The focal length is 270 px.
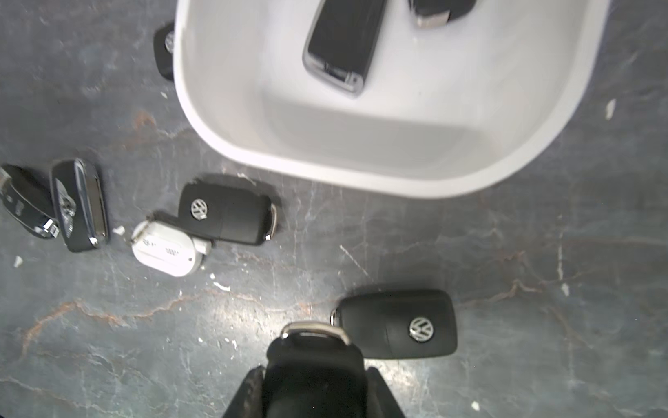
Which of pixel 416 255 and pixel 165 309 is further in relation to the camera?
pixel 165 309

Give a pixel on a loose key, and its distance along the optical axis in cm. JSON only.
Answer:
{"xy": [400, 323], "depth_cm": 15.2}

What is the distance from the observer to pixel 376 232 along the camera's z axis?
0.565 ft

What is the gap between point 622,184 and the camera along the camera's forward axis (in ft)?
0.503

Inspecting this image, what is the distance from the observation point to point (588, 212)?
15.5cm

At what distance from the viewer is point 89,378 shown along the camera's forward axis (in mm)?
206

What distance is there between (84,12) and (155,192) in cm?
15.6

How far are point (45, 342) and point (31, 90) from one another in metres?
0.206

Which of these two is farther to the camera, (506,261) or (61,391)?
(61,391)

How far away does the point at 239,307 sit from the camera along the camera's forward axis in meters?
0.186

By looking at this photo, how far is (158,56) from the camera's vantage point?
0.600 feet

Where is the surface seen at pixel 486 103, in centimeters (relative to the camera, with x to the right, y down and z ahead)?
(8.3, -5.4, 16.1)

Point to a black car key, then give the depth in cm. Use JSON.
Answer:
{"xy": [312, 407], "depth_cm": 7.9}

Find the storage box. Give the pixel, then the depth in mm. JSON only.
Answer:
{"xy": [353, 184], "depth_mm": 110}

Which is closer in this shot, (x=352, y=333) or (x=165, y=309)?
(x=352, y=333)

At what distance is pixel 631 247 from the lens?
0.499 feet

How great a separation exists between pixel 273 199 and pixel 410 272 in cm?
9.8

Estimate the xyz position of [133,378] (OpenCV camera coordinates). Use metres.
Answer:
(-0.158, 0.125, 0.199)

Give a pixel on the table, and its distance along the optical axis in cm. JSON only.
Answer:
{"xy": [99, 356], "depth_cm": 20.5}

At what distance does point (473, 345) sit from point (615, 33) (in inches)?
6.67

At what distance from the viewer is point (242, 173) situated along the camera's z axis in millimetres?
188
